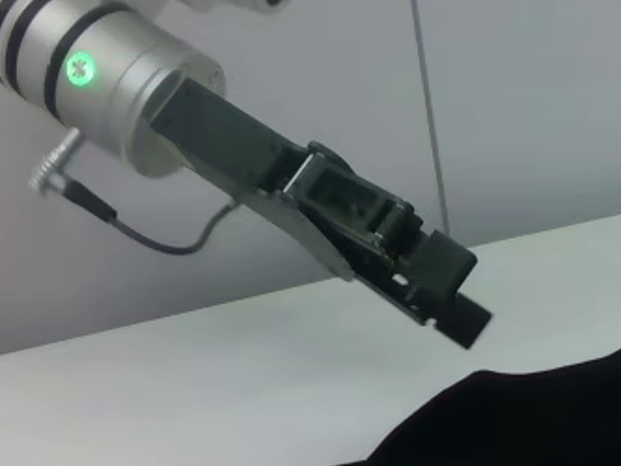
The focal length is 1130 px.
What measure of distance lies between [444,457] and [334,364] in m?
0.14

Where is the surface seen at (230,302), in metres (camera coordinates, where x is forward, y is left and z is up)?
(0.758, 0.053, -0.047)

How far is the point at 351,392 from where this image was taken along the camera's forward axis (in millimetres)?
600

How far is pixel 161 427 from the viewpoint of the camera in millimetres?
603

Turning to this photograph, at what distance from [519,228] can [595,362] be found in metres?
0.27

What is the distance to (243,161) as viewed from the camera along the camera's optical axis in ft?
1.59

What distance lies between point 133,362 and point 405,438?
21.6cm

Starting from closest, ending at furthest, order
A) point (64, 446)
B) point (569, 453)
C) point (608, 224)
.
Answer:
point (569, 453), point (64, 446), point (608, 224)

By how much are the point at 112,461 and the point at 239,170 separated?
18.4 centimetres

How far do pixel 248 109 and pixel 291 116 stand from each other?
0.03 meters

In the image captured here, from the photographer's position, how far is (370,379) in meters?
0.61

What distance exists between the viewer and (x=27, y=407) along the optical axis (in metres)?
0.66

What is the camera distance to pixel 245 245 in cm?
82.2

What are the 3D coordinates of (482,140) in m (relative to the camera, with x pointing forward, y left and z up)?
(0.814, -0.124, 0.067)

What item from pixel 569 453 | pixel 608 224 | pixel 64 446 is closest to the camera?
pixel 569 453

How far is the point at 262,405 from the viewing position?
606mm

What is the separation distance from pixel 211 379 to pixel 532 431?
20.8 centimetres

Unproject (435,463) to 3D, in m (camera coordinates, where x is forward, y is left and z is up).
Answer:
(0.507, -0.056, -0.105)

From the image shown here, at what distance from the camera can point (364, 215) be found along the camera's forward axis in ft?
1.54

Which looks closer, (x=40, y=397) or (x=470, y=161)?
(x=40, y=397)

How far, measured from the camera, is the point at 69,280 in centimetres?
81.9

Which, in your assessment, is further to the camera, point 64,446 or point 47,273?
point 47,273

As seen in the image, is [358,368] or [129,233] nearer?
[358,368]
